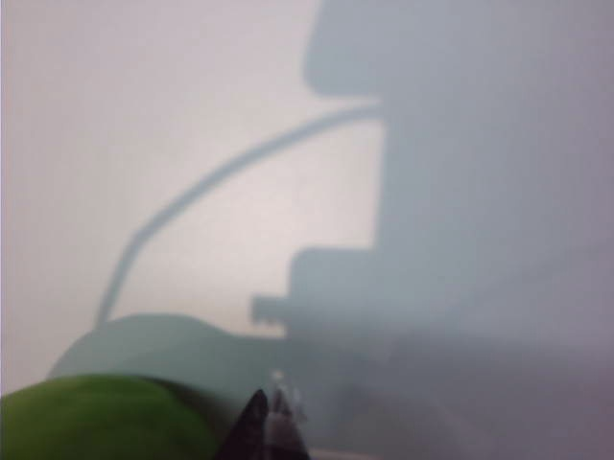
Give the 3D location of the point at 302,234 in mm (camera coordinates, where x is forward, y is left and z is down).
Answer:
(125, 3, 2)

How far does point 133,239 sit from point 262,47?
6.7 cm

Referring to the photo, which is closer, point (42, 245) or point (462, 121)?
point (462, 121)

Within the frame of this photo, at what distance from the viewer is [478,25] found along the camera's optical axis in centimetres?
10.9

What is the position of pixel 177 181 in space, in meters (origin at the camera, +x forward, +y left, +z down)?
(0.126, 0.039, -0.014)

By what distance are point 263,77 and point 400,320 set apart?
0.078m

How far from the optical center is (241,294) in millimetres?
131

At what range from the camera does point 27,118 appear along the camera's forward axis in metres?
0.127

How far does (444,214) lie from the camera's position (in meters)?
0.119

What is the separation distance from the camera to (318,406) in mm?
135

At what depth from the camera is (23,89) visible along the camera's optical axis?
0.411 ft

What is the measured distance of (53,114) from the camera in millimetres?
126

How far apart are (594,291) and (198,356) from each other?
0.116m

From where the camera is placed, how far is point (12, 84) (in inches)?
4.93

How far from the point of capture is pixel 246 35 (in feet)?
0.380

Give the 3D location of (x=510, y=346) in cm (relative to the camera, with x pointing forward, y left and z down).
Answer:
(12.5, -5.6, 3.4)

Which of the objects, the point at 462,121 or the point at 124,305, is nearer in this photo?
the point at 462,121

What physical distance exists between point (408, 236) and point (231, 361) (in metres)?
0.066

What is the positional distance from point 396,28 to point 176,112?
0.207 ft
